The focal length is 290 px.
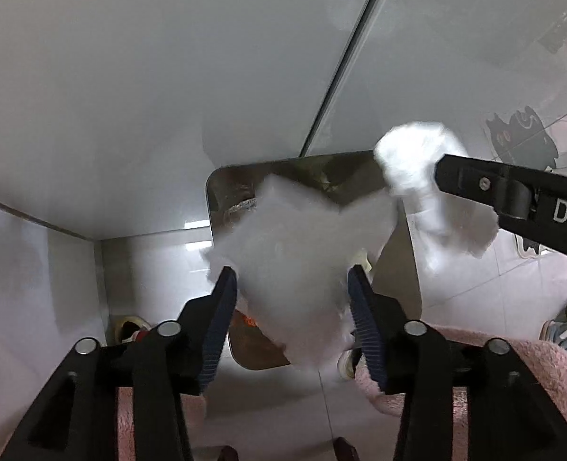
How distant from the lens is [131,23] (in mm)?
92

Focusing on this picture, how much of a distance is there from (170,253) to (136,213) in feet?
0.662

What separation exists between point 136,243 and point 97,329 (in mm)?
203

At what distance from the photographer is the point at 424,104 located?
8.19 inches

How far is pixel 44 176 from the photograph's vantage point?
0.206 metres

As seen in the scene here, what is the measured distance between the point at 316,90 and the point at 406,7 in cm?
8.4

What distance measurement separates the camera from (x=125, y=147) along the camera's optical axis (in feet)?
0.658

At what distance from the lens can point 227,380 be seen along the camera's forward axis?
0.575 m

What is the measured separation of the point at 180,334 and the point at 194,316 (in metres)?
0.011

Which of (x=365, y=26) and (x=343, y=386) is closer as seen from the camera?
(x=365, y=26)

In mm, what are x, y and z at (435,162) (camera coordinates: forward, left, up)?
(135, -79, 34)

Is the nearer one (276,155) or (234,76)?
(234,76)

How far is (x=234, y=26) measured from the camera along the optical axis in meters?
0.110

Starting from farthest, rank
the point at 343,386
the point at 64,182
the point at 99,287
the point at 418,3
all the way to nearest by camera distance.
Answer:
the point at 343,386, the point at 99,287, the point at 64,182, the point at 418,3

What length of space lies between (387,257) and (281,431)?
0.541m

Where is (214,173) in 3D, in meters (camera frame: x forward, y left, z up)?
(0.265, 0.065, 0.053)

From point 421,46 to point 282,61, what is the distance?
3.37 inches

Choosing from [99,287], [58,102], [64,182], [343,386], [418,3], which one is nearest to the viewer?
[418,3]

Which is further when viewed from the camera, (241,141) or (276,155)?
(276,155)

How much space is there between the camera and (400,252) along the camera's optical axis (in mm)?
282

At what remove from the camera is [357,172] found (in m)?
0.291

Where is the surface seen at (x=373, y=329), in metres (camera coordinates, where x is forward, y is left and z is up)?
(0.086, -0.028, -0.032)

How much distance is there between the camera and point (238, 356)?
0.245 metres
